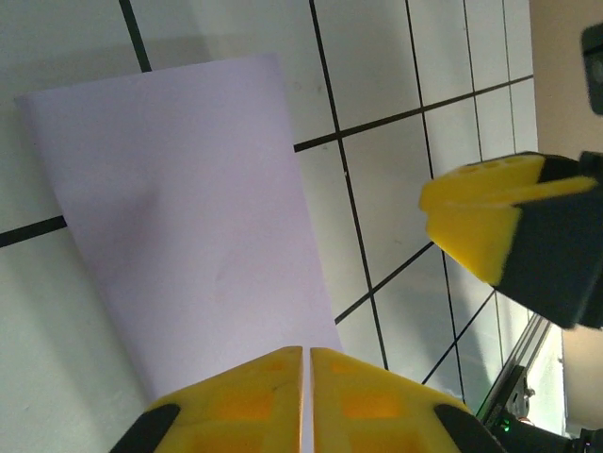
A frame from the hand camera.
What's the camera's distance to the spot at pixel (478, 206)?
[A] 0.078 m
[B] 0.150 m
[B] 0.150 m
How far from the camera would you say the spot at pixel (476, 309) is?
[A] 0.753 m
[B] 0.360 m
[B] 0.360 m
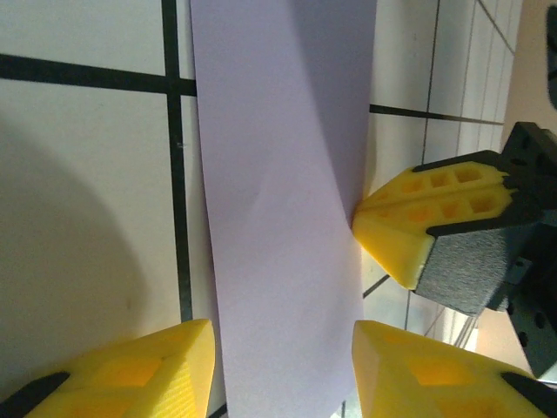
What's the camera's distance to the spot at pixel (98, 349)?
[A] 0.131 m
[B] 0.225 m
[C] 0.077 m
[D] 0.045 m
[C] 0.077 m
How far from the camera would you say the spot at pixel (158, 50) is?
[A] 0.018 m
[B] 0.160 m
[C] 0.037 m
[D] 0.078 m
[D] 0.078 m
